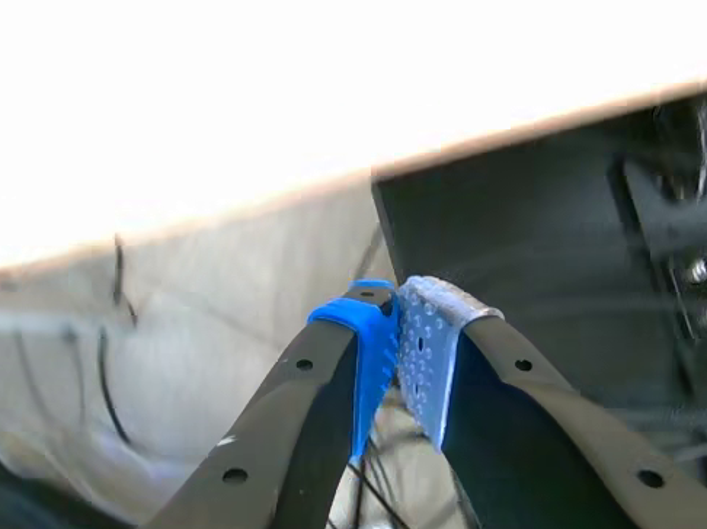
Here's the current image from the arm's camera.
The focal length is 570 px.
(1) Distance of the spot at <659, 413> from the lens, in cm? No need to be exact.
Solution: 33cm.
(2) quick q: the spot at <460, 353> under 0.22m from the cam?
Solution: Yes.
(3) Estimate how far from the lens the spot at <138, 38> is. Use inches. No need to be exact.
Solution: 6in.
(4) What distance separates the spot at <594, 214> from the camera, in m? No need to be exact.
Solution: 0.38m.
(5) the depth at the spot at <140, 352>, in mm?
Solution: 852mm.
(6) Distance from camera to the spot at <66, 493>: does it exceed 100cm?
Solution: No.
